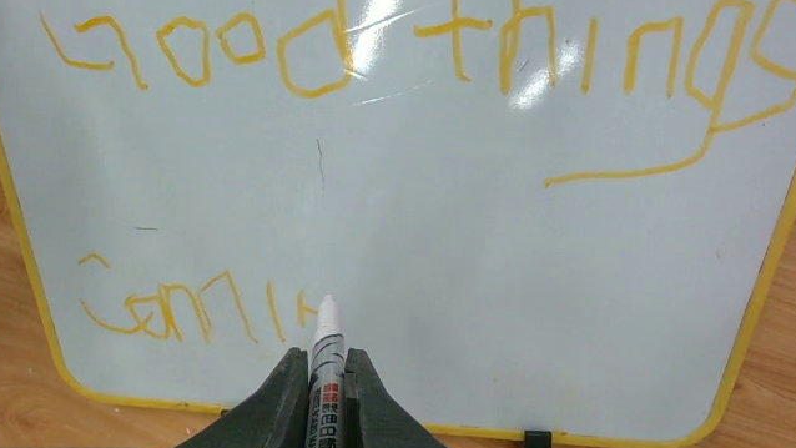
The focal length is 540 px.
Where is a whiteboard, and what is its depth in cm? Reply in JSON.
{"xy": [504, 166], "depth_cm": 21.8}
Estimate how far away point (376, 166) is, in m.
0.226
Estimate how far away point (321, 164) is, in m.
0.229
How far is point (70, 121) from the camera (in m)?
0.237
